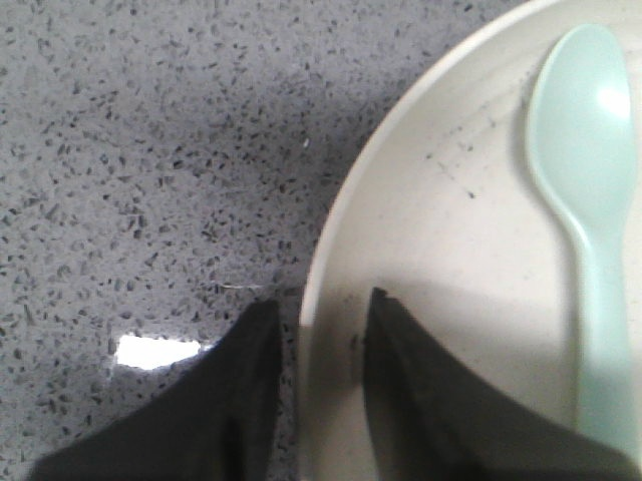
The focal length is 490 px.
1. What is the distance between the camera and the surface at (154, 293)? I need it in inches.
5.3 inches.
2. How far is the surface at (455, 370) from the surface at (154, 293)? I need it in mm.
85 millimetres.
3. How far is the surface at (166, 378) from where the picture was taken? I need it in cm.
13.1 centimetres.
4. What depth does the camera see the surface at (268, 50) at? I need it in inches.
5.6 inches.
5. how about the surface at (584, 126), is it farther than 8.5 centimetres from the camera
Yes.
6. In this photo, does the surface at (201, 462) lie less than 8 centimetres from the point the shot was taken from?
Yes.
